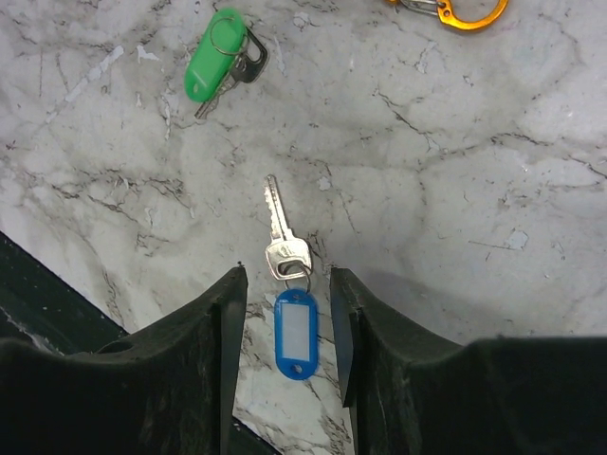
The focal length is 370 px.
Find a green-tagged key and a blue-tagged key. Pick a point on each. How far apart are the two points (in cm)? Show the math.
Green-tagged key: pixel (222, 63), depth ≈ 18.1 cm
Blue-tagged key: pixel (296, 313), depth ≈ 18.7 cm
Gap in the image plane ≈ 12.8 cm
Depth gap = 18.7 - 18.1 = 0.6 cm
Total distance = √(gap in the image plane² + depth gap²) = √(12.8² + 0.6²) = 12.8 cm
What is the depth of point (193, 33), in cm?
19.1
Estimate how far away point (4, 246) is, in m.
0.308
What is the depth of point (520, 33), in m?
0.130
